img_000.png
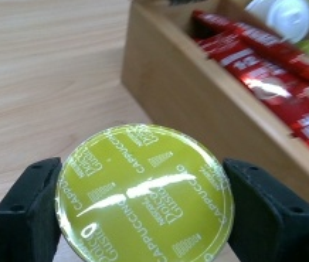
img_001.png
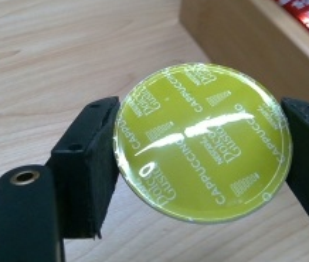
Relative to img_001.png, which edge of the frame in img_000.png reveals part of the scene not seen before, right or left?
Right

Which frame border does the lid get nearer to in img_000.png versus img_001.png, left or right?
Left

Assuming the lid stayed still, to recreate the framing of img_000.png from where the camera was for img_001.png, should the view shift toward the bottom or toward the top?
Toward the top

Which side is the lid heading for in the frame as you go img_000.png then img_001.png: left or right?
Right

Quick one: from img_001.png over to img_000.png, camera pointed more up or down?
Up

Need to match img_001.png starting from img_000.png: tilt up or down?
Down

